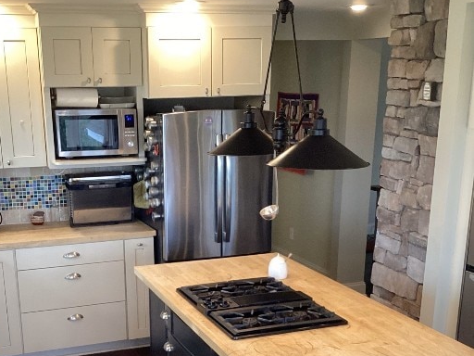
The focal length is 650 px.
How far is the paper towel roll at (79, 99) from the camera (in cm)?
457.0
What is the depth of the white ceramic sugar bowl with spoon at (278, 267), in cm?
338.3
